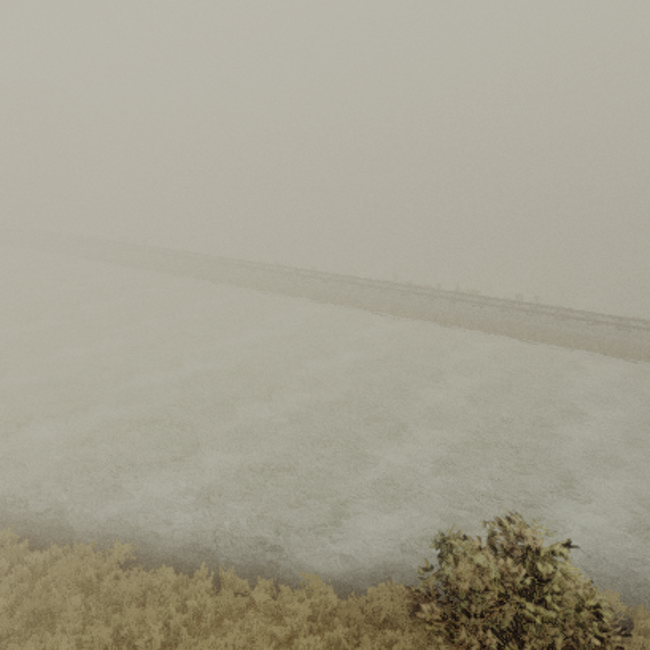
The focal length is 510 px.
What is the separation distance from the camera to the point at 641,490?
16.2m

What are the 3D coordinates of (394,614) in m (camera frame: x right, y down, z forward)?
(1.29, 5.57, 10.69)

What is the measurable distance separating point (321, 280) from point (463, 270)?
16041 mm

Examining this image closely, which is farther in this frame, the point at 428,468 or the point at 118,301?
the point at 118,301

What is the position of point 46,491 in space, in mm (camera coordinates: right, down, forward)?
(-7625, 4516, 13691)

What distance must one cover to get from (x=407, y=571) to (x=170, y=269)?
30.5 metres

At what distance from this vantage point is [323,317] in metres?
30.6

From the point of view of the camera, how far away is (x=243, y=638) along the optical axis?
9.85m

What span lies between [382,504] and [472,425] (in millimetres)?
6108

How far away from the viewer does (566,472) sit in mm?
16763

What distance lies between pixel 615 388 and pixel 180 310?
22745mm

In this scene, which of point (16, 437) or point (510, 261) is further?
point (510, 261)

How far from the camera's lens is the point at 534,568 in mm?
8823

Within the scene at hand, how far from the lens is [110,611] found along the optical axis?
9.87 m

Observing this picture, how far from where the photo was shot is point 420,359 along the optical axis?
980 inches

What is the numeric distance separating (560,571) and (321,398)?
472 inches

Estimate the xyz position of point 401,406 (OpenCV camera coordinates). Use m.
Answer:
(2.81, 3.01, 20.25)

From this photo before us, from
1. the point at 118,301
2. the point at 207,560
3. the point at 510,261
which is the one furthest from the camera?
the point at 510,261

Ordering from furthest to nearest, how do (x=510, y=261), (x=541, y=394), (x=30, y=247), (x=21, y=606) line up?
1. (x=510, y=261)
2. (x=30, y=247)
3. (x=541, y=394)
4. (x=21, y=606)

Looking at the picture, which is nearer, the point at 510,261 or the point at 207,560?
the point at 207,560
